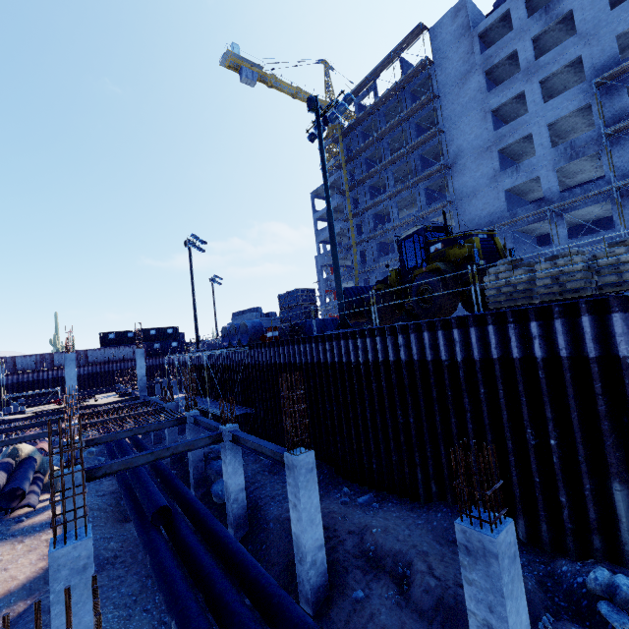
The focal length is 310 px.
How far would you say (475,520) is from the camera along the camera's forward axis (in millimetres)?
4816

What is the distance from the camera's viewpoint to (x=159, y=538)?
1030 centimetres

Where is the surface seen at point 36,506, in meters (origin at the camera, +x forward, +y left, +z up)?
(16.19, 14.29, -9.89)

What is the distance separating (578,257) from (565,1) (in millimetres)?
32936

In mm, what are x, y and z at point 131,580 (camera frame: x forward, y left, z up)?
(11102, 6470, -9384)

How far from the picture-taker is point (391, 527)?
9531 mm

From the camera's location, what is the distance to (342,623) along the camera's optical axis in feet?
24.7

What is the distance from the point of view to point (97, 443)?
14023 mm

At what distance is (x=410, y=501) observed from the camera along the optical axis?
425 inches

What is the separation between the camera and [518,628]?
4.42 m

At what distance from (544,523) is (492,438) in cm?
209

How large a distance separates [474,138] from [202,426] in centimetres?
3558

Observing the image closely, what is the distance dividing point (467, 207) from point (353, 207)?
16960 millimetres

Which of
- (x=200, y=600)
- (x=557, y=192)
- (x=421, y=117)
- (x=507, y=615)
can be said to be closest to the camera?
(x=507, y=615)

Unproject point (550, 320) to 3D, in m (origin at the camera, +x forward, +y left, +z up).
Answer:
(7.52, -5.65, -0.15)

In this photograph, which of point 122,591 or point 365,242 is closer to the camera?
point 122,591

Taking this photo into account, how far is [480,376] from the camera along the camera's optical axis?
8.80 m

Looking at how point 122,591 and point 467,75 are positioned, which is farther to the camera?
point 467,75

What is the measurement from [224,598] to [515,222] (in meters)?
33.3

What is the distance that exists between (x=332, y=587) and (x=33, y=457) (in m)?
22.2

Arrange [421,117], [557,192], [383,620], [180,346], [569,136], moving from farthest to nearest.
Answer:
[180,346]
[421,117]
[569,136]
[557,192]
[383,620]

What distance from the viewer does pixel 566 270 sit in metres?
7.94
